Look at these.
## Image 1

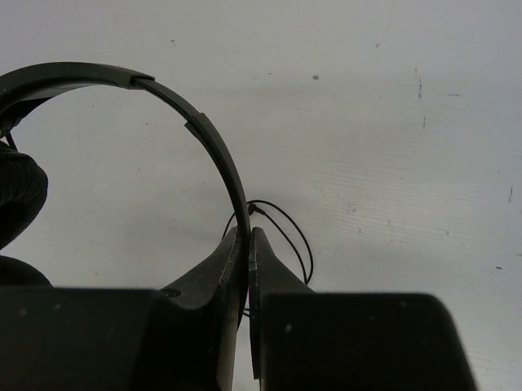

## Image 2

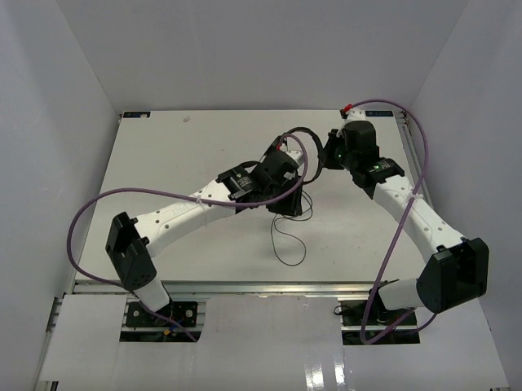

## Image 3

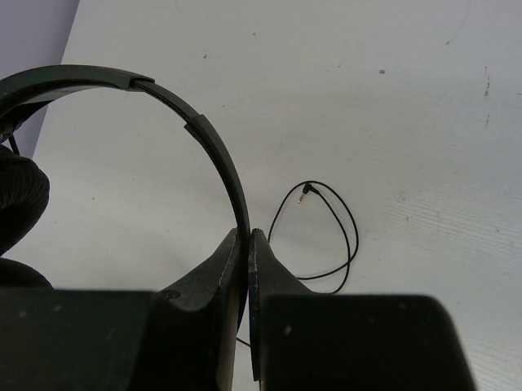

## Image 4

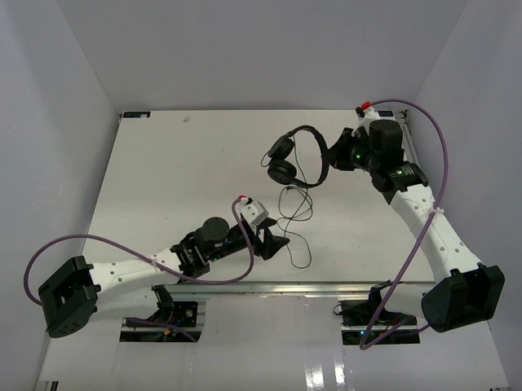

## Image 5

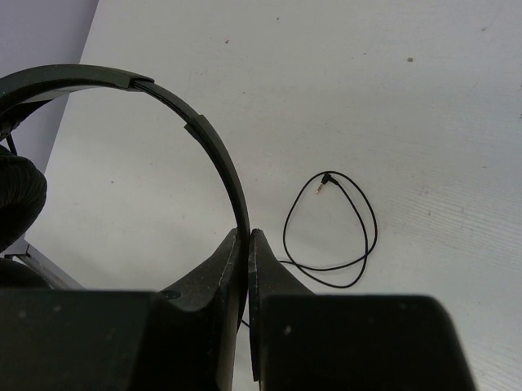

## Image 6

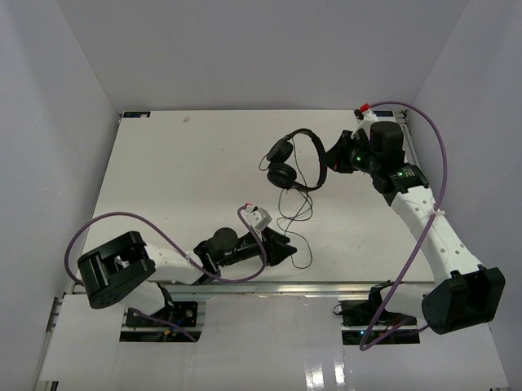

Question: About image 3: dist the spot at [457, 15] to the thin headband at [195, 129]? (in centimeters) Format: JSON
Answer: {"value_cm": 38.6}

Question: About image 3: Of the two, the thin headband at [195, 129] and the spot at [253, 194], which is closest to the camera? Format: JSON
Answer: {"value": "thin headband at [195, 129]"}

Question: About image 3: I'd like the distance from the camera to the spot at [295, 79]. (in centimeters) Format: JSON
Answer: {"value_cm": 43.7}

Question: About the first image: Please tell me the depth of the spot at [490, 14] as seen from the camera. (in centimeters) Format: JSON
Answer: {"value_cm": 31.7}

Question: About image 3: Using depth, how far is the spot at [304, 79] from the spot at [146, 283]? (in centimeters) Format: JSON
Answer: {"value_cm": 39.0}

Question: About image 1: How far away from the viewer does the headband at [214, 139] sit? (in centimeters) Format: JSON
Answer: {"value_cm": 12.2}

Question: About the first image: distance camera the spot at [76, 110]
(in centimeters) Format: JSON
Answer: {"value_cm": 46.9}

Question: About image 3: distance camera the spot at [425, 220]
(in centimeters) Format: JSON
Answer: {"value_cm": 34.0}

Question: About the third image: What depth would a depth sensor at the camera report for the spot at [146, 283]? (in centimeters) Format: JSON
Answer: {"value_cm": 50.8}

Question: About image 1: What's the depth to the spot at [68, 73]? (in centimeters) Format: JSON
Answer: {"value_cm": 11.2}

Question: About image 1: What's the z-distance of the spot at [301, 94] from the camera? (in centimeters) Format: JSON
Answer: {"value_cm": 36.8}

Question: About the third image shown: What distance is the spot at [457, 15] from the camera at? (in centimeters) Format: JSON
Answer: {"value_cm": 35.4}

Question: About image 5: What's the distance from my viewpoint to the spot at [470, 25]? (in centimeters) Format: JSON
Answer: {"value_cm": 34.1}

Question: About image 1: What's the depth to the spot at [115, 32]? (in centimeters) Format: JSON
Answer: {"value_cm": 46.2}

